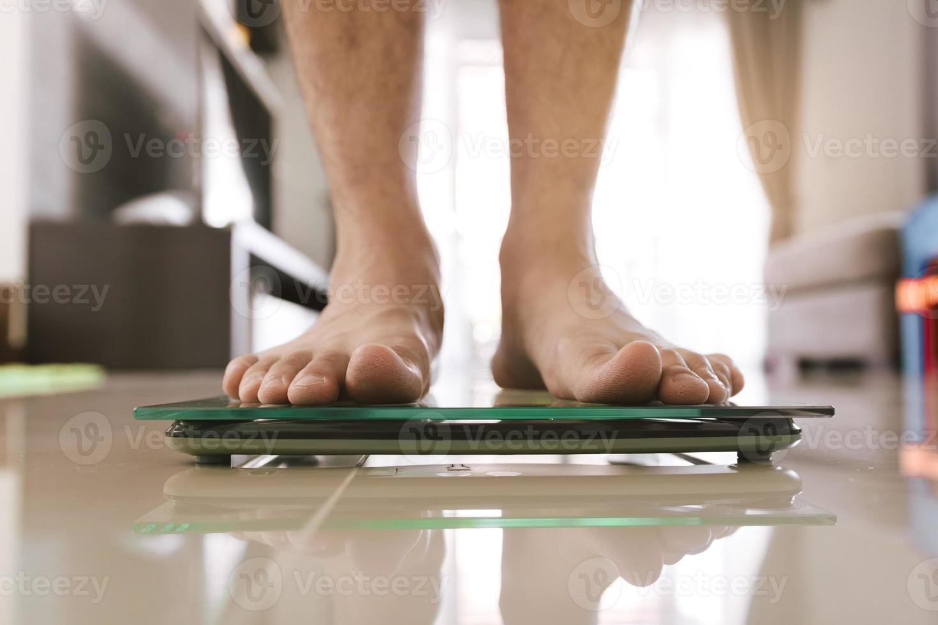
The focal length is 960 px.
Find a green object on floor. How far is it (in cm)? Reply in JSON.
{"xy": [438, 409], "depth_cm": 40.9}
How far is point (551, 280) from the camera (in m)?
0.587
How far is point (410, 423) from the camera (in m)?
0.409
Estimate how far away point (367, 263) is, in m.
0.587
